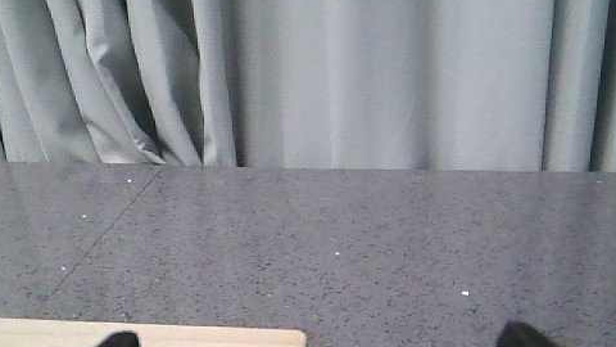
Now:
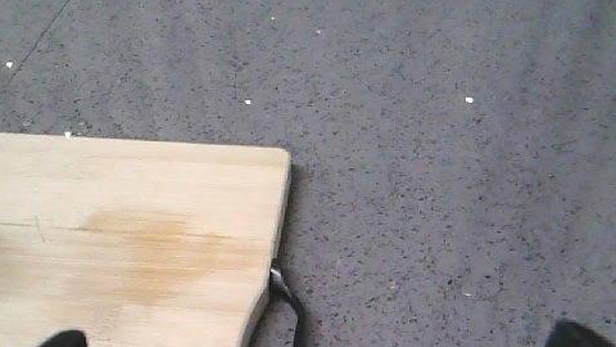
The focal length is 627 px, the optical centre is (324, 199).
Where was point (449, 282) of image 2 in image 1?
out of view
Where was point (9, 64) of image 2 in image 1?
[63, 268]
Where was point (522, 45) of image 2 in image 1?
[510, 249]
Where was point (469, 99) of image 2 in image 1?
[465, 292]
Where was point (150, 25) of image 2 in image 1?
[187, 235]
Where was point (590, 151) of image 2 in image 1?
[578, 335]
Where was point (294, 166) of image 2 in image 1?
out of view
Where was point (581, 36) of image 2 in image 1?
[561, 242]
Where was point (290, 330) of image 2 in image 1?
out of view
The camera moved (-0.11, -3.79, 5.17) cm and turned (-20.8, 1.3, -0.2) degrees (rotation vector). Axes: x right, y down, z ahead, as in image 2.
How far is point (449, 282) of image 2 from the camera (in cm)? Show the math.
Match in image 1: out of view, so can't triangulate
Depth by eye ≈ 33.1 cm
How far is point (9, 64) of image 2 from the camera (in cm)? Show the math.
Match in image 1: (63, 268)
Lens distortion: small
With the camera's turn undone = (63, 268) rotated by (20.8, -1.3, 0.2) degrees = (39, 35)
Disparity in x = 39 - 9 = 30 px
Pixels from centre = 39 - 324 = -285 px
Depth = (focal length × move right - pixels from centre × move ahead) / disparity = (627 × (-0.11) - (-285) × 5.17) / 30 = (-68.97 - (-1473.45)) / 30 = 1404.48 / 30 = 46.8 cm
